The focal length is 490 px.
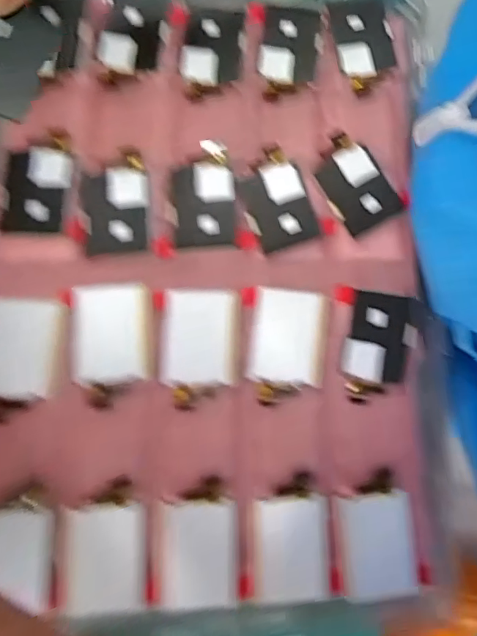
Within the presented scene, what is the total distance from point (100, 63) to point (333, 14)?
0.444 feet

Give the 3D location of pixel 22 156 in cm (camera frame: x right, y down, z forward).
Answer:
(-11.2, -8.7, 26.6)

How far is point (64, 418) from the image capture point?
0.27 meters

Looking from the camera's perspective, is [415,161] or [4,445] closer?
[415,161]

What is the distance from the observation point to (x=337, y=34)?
0.836ft

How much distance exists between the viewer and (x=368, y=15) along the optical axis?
253mm

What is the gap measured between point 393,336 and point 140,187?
0.512 feet

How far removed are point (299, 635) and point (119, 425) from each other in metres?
0.13

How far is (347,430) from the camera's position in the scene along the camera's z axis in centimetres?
26.4

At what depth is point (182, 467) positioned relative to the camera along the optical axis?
27.1cm

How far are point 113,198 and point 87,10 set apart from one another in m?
0.11

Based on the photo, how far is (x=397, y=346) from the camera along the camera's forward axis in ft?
0.85

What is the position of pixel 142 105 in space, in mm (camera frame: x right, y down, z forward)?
(-53, -119, 265)

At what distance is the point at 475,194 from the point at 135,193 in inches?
6.72

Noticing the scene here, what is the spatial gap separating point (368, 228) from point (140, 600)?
0.21 m

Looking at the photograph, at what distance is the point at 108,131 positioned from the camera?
26.7 centimetres

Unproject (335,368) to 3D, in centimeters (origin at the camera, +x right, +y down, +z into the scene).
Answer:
(5.2, 2.4, 26.1)

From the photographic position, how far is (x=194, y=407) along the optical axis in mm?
269

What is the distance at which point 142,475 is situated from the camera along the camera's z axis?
10.73 inches

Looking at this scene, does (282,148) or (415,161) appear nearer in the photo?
(415,161)
